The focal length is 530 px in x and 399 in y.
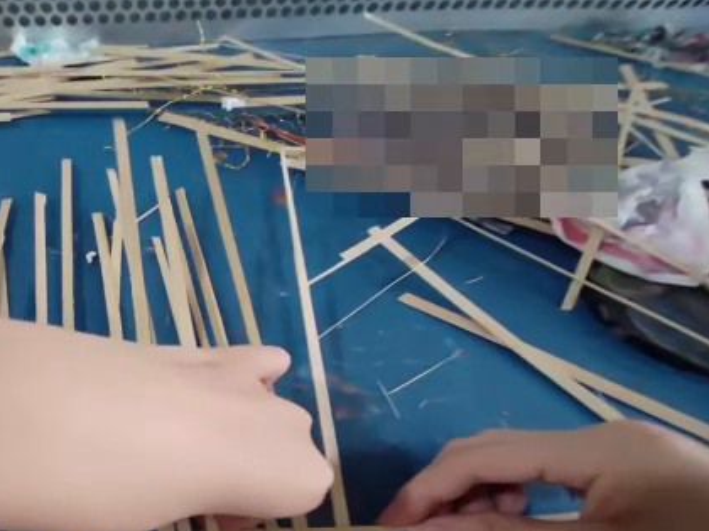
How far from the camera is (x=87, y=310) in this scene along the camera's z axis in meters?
0.228

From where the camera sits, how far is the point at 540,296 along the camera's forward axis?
0.314 m

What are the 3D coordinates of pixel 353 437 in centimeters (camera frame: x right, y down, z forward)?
(0.3, 9.0, 21.2)

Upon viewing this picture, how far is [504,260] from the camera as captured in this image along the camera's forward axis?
32.8 centimetres

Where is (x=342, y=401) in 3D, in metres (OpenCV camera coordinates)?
(-0.003, 0.075, 0.228)

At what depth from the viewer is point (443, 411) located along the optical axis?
239mm

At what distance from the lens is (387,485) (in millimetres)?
196

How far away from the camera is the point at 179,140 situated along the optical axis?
356mm

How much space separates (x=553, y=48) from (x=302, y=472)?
513 millimetres

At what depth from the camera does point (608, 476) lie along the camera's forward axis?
162mm

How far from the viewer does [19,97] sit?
33.8cm

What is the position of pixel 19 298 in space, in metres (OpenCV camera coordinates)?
(-0.150, 0.014, 0.218)

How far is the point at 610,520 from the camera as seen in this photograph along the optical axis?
0.160 metres
